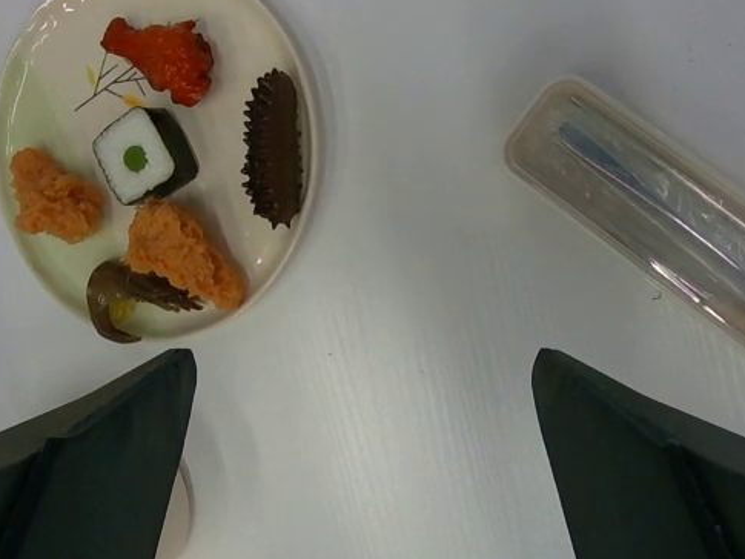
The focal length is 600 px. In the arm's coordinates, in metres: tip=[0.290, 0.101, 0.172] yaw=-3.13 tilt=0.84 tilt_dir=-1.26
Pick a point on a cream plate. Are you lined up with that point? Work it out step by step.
Cream plate: pixel (17, 95)
Going straight down, the gripper lands at: (464, 300)
Gap right in the picture ≈ -0.264 m
Gap up in the picture ≈ 0.117 m
Picture right, in the arm's axes = (cos(yaw), sin(yaw)) = (cos(-3.13), sin(-3.13)) = (-1.000, -0.012)
Picture up, in the arm's axes = (-sin(yaw), cos(yaw)) = (0.012, -1.000)
Move = gap right * picture right + gap up * picture up = -0.264 * (-1.000, -0.012) + 0.117 * (0.012, -1.000) = (0.265, -0.114) m
New position = tip + move = (0.290, 0.101) + (0.265, -0.114) = (0.555, -0.013) m
Length of the move = sqrt(0.265^2 + (-0.114)^2) = 0.288 m
Lined up (within 0.02 m)? 0.288 >= 0.02, so no
